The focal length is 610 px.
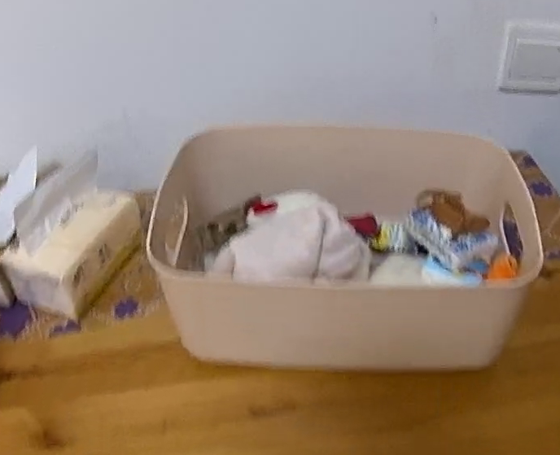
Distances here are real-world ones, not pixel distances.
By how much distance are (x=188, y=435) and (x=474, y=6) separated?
0.520 meters

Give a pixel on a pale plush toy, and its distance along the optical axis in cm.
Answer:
[293,243], 43.9 cm

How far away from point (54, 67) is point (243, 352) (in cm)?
35.8

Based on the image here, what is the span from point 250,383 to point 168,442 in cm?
8.7

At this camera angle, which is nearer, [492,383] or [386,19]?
[492,383]

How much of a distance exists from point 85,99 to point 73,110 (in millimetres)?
18

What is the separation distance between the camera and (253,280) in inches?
16.99

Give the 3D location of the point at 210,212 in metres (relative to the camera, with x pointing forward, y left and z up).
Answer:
(0.598, 0.068, 0.016)

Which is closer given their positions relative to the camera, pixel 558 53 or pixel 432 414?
pixel 432 414

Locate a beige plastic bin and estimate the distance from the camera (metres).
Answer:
(342,321), 0.432 metres

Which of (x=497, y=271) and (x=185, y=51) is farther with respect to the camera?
(x=185, y=51)

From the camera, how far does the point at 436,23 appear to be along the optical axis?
61.8cm

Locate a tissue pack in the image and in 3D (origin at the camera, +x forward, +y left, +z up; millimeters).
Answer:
[69, 247], at (542, 195, -13)

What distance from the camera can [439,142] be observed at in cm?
55.2

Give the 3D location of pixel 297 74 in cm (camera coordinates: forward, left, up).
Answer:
(64.2, -1.8, 16.6)

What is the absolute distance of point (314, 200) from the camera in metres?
0.459

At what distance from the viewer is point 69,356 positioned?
0.533 meters

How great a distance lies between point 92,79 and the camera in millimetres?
607

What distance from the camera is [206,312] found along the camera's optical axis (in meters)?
0.445

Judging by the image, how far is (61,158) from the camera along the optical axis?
2.165ft
